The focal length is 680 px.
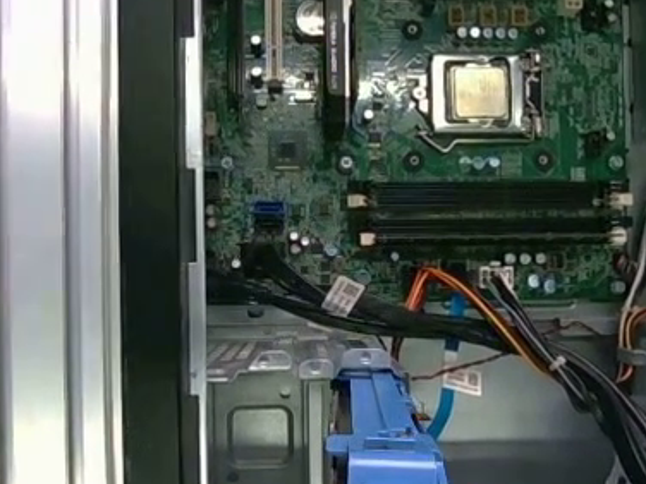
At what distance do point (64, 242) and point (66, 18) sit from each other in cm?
13.2

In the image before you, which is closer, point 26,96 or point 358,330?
point 358,330

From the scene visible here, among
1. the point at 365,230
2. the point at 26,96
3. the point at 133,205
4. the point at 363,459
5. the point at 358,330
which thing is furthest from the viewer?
the point at 26,96

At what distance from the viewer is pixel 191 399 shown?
228 mm

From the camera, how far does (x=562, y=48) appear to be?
0.398 meters

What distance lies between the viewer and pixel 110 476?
393 mm

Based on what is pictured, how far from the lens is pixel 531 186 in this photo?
387 mm

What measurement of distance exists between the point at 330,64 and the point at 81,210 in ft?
0.580

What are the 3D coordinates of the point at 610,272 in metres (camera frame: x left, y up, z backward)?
(-0.168, -0.018, -0.392)

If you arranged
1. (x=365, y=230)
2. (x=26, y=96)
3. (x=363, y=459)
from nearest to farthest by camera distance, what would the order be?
1. (x=363, y=459)
2. (x=365, y=230)
3. (x=26, y=96)

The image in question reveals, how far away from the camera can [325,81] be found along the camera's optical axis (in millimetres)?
322

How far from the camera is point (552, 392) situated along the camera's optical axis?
405 millimetres

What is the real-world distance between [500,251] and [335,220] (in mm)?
95

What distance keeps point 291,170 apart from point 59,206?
0.138 metres

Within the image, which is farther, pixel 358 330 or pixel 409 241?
pixel 409 241

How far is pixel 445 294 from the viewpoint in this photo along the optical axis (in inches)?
14.12

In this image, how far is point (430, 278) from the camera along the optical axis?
1.173 feet

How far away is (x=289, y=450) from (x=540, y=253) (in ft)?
0.604

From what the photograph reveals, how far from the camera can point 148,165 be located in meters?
0.227

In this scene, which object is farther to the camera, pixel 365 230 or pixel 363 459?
pixel 365 230

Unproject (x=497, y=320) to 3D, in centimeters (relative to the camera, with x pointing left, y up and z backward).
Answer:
(-8.7, -3.9, -33.5)

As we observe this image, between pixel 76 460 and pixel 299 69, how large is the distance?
25.9 centimetres

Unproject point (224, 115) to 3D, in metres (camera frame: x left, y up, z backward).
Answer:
(0.055, 0.071, -0.387)
